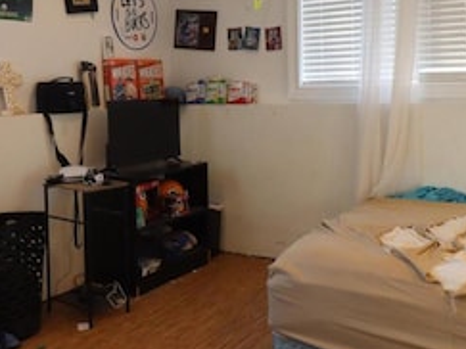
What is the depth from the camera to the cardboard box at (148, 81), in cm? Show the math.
Edge pixels: (149, 58), (149, 99)
Real size across the view ≈ 30.2 cm
Size in pixels = 99 − 58 = 41 px
Focal length ≈ 560 px
Distance from the camera = focal length × real size / size in pixels = 560 × 30.2 / 41 = 412.5 cm
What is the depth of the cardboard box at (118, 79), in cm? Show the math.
Edge pixels: (120, 58), (120, 100)
Real size across the view ≈ 29.3 cm
Size in pixels = 100 − 58 = 42 px
Distance from the camera = focal length × real size / size in pixels = 560 × 29.3 / 42 = 390.7 cm
